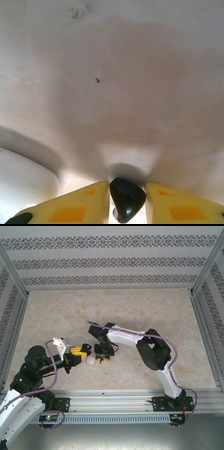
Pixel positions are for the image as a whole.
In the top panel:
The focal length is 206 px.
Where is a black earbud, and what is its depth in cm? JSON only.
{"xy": [126, 196], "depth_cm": 8.6}
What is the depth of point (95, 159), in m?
0.088
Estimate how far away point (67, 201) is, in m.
0.071
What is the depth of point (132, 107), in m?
0.068
